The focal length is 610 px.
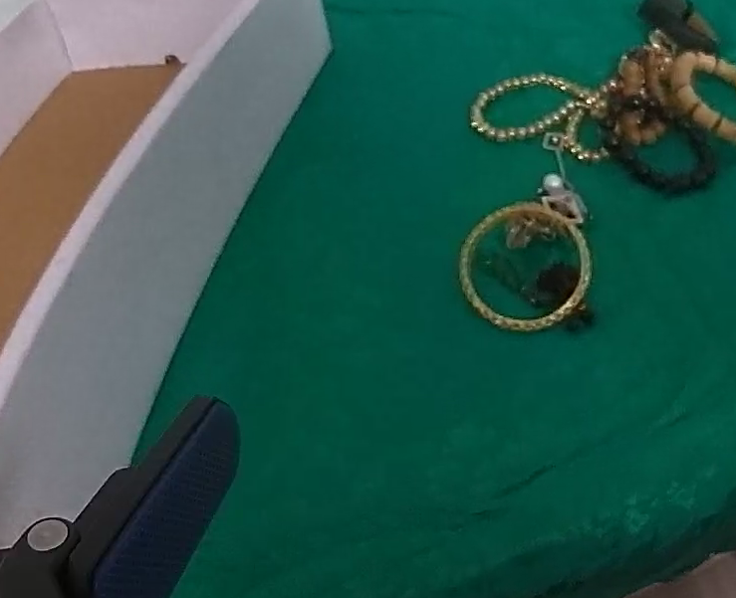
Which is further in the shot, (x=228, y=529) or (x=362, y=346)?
(x=362, y=346)

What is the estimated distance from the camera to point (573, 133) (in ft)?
1.218

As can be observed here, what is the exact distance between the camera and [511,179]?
1.191ft

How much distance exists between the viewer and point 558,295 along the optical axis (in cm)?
30.5

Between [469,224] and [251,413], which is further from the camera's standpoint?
[469,224]

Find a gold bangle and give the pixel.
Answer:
(529,267)

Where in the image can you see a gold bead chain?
(524, 107)

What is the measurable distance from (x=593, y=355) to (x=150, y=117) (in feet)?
0.848

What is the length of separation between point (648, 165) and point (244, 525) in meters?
0.304

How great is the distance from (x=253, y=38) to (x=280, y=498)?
0.905ft

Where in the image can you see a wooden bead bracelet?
[733, 102]

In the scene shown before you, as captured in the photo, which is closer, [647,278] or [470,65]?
[647,278]

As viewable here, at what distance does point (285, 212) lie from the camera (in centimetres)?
38.6

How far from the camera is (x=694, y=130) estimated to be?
0.343 meters

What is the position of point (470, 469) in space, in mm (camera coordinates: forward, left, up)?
(265, -43, -77)

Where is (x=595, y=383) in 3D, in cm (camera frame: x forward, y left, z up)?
(27.4, -10.5, -4.2)

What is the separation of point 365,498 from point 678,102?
306mm

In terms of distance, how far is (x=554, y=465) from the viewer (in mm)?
256

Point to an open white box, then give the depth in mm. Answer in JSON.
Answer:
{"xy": [31, 207], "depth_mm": 449}

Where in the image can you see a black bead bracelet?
(673, 162)

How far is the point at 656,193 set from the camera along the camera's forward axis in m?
0.332

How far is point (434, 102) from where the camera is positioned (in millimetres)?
419
